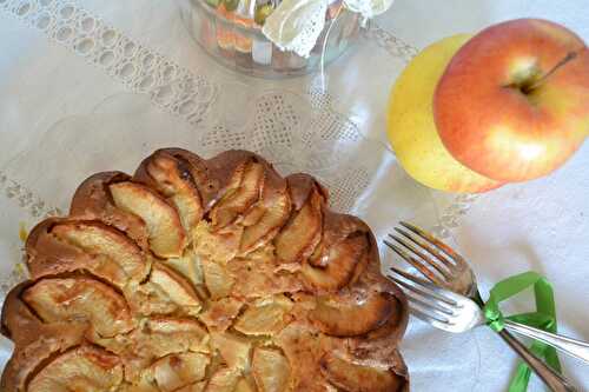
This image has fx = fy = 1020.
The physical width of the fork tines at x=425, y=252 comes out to 0.8 in.
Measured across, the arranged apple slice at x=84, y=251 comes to 1.0 in.
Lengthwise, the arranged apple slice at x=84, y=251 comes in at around 2.6 in.
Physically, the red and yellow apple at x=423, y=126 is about 3.2 in in length.
